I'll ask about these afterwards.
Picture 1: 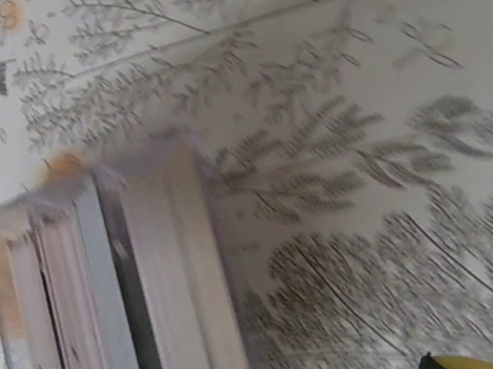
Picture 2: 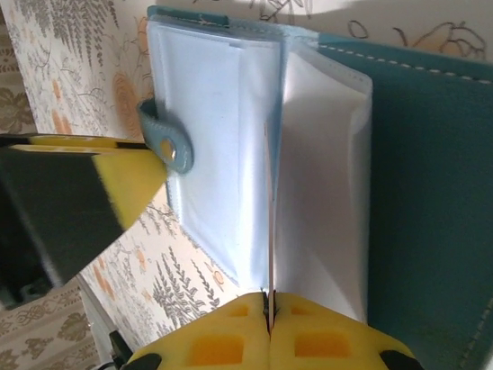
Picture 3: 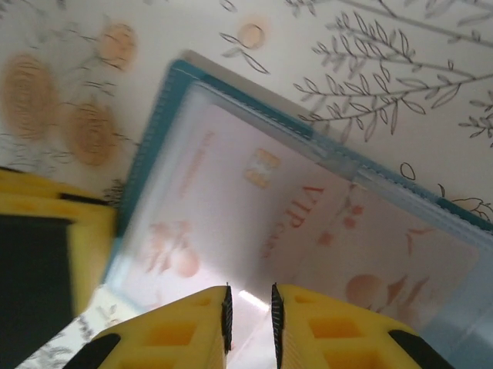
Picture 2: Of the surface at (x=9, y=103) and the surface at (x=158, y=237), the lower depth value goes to the surface at (x=158, y=237).
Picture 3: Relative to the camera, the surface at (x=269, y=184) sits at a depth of 103 mm.
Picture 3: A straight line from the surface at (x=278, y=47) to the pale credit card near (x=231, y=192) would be 53 mm long.
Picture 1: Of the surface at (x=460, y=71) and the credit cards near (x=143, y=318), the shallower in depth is the credit cards near (x=143, y=318).
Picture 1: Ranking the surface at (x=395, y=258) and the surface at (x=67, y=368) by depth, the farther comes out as the surface at (x=395, y=258).
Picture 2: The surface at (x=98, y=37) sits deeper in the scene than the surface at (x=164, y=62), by 79 mm.
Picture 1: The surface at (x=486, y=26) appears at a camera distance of 177 mm.
